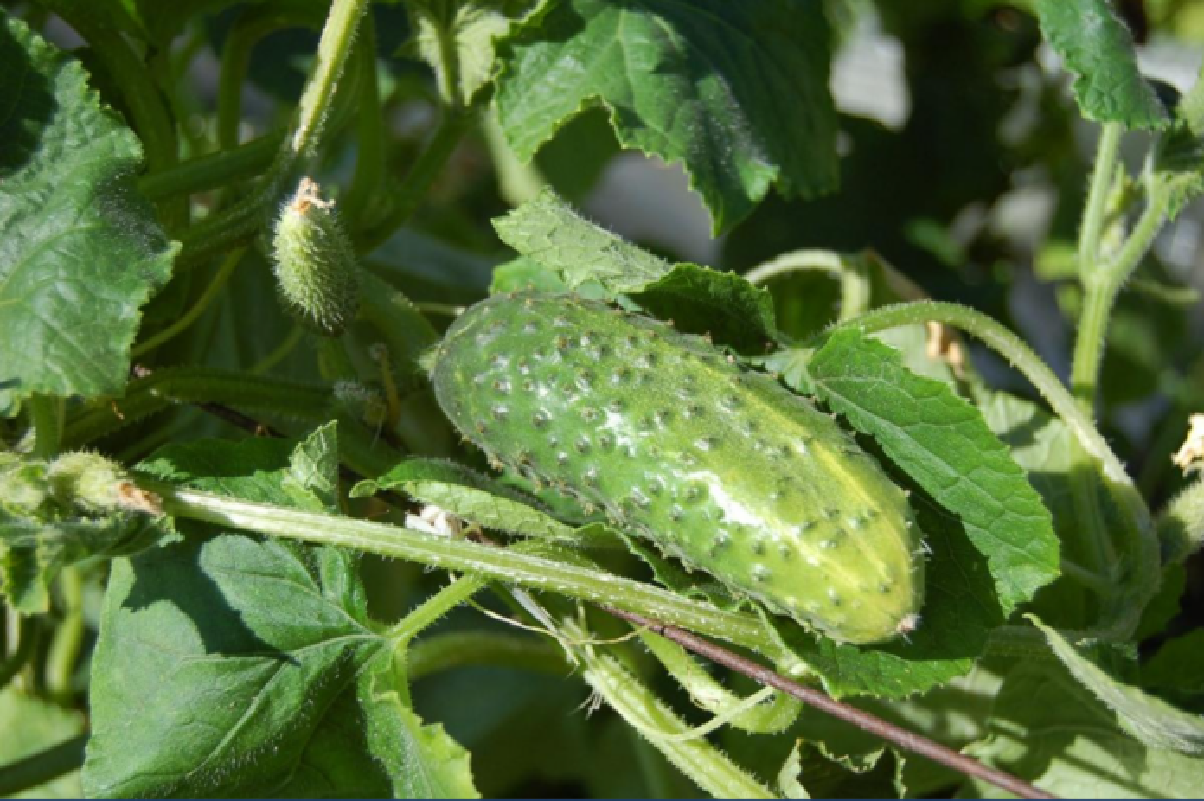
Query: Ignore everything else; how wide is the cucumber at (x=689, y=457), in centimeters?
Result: 3.8 centimeters
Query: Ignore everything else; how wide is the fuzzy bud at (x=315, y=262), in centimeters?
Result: 1.7 centimeters
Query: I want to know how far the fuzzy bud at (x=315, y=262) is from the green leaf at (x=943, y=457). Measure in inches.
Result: 5.4 inches
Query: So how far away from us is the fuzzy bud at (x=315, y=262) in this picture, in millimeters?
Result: 413 millimeters
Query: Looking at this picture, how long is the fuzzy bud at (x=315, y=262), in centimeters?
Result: 3.4 centimeters
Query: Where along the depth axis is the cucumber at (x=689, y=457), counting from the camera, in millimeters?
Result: 381 millimeters
